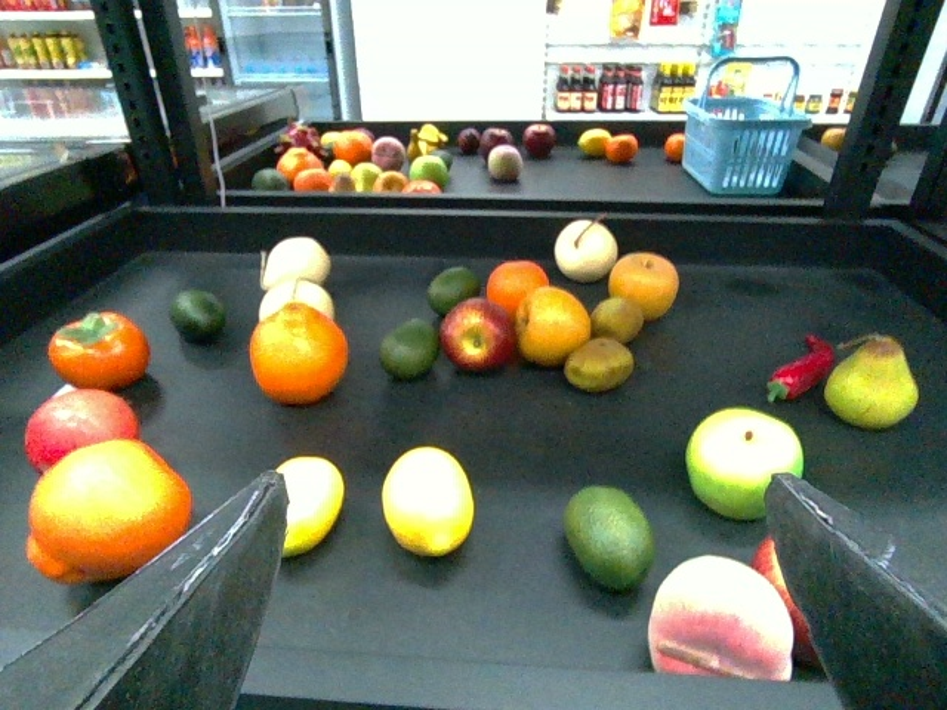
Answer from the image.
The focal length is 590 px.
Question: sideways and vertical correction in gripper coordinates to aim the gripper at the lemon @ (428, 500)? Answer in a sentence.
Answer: The sideways and vertical offset from the gripper's axis to the lemon @ (428, 500) is 0.041 meters left and 0.231 meters down.

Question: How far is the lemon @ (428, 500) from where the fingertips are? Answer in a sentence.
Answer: The lemon @ (428, 500) sits 0.338 meters from the gripper's fingertips.

